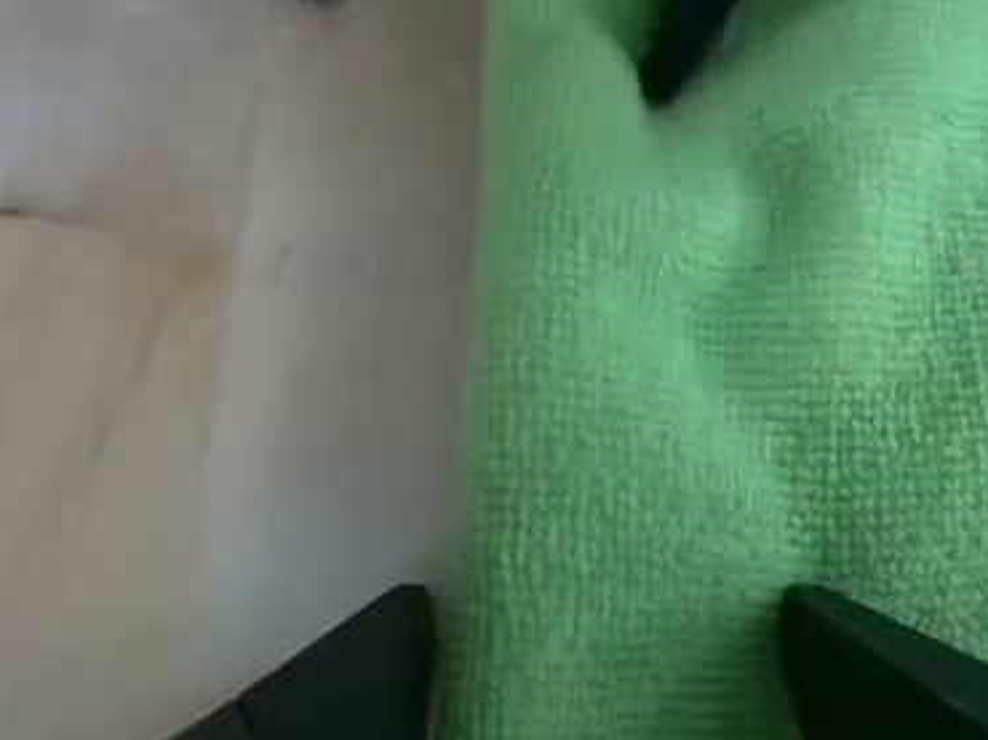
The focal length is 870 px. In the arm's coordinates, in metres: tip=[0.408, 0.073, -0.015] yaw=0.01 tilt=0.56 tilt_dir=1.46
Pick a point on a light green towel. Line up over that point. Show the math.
Light green towel: at (946, 303)
Spot straight below the gripper: (632, 624)
Offset right in the image ~ 0.037 m
Offset up in the image ~ 0.039 m
Image right, in the arm's axes = (cos(yaw), sin(yaw)) = (cos(0.01), sin(0.01)) = (1.000, 0.010)
Image up, in the arm's axes = (-sin(yaw), cos(yaw)) = (-0.010, 1.000)
Move = offset right * image right + offset up * image up = 0.037 * (1.000, 0.010) + 0.039 * (-0.010, 1.000) = (0.037, 0.039) m
Target = tip + move = (0.408, 0.073) + (0.037, 0.039) = (0.445, 0.112) m
Distance to move = sqrt(0.037**2 + 0.039**2) = 0.054 m
Lined up before the move (within 0.02 m)? 0.054 >= 0.02, so no
